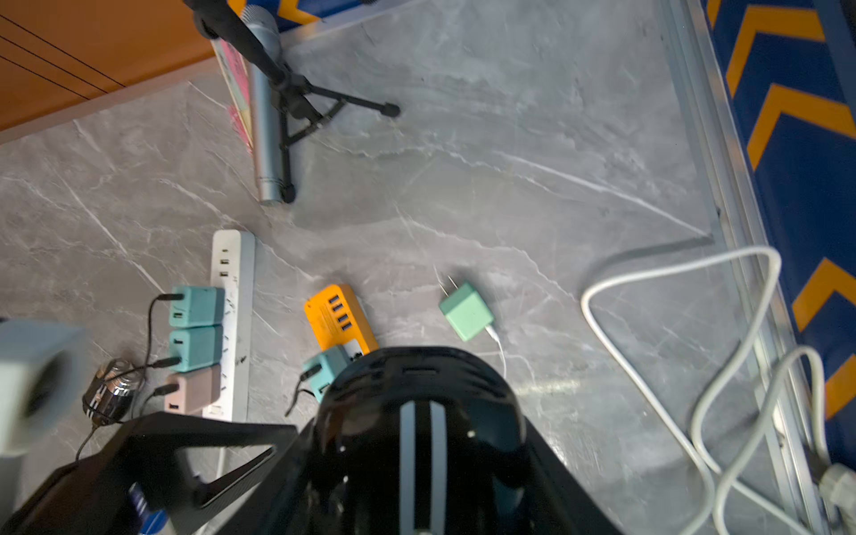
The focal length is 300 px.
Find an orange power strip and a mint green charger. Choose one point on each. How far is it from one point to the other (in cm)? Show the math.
Orange power strip: at (335, 318), depth ≈ 33.0 cm
Mint green charger: at (464, 311), depth ≈ 31.0 cm
Gap in the image plane ≈ 13.9 cm
Depth gap = 33.0 - 31.0 = 2.0 cm
Total distance = sqrt(gap in the image plane^2 + depth gap^2) = sqrt(13.9^2 + 2.0^2) = 14.0 cm
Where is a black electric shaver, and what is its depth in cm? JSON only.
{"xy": [114, 391], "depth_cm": 37.3}
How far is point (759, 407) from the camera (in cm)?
27.9
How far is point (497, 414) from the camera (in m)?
0.068
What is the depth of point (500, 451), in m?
0.066
